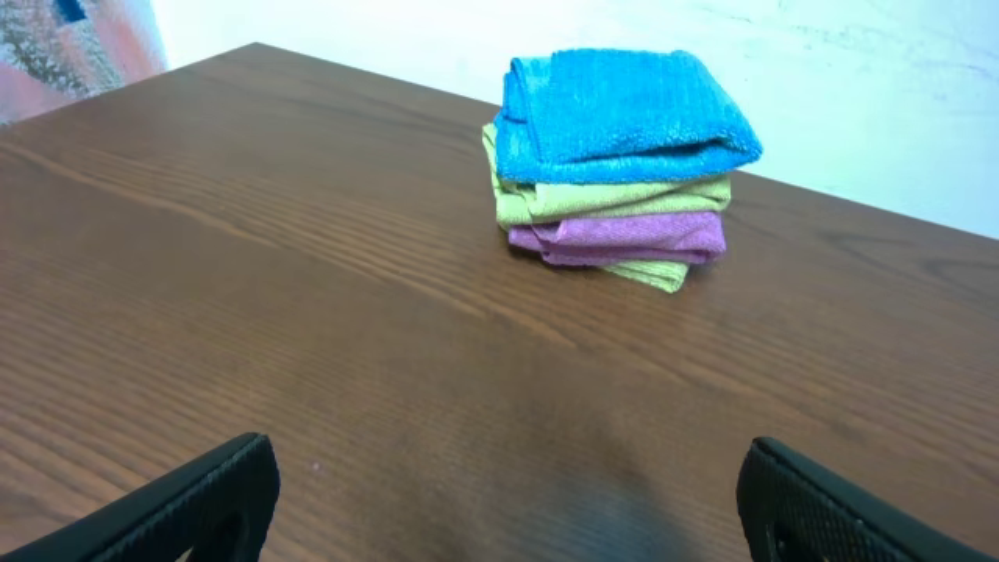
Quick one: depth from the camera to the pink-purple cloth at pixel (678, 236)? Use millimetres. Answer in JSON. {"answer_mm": 347}
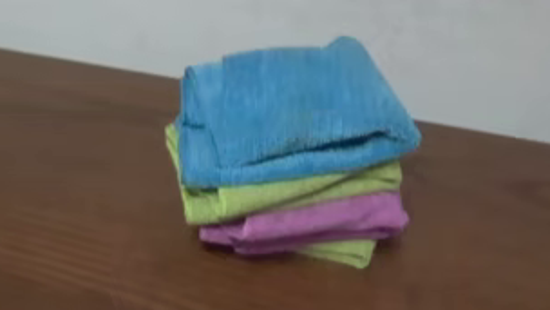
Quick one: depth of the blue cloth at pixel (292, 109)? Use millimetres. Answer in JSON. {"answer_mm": 418}
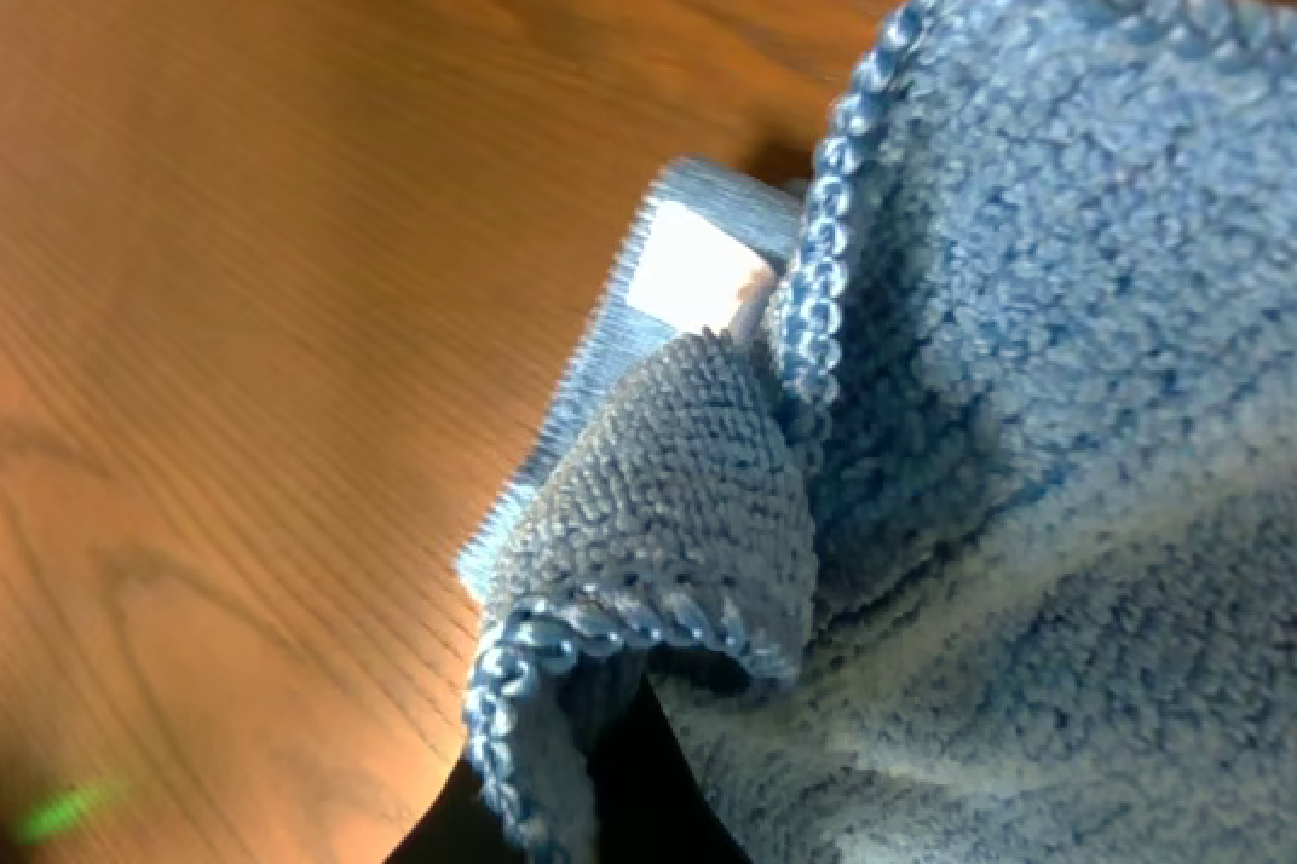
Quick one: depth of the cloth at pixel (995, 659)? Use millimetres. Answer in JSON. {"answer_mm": 131}
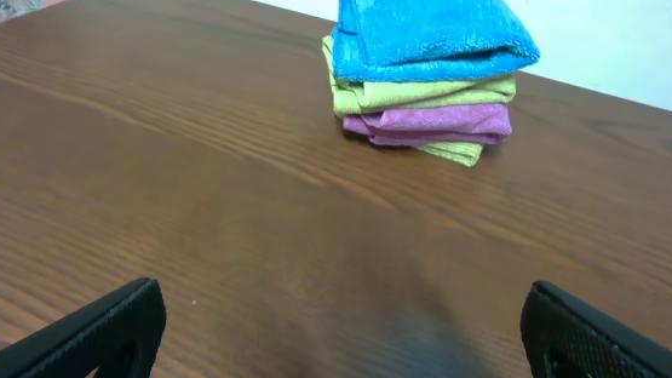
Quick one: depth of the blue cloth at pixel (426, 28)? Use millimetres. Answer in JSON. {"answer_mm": 324}
